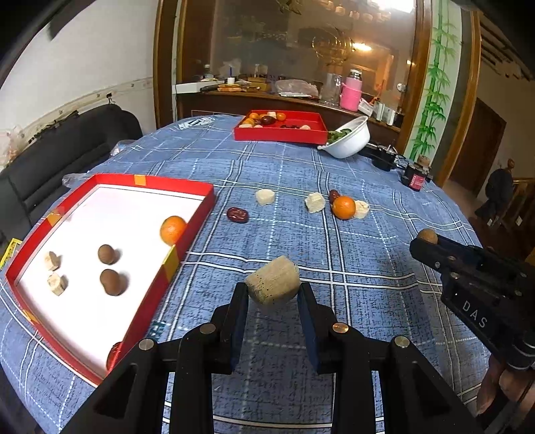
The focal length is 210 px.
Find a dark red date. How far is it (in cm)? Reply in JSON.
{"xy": [237, 214], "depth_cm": 24.7}
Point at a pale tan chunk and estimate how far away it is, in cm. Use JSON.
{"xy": [273, 279], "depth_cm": 11.0}
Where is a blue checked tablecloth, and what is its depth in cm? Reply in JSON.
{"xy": [351, 260], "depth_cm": 22.6}
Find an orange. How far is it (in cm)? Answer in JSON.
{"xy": [172, 229], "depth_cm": 19.6}
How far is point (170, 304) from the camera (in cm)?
16.6
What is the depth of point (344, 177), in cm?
37.5
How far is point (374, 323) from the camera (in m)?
0.168
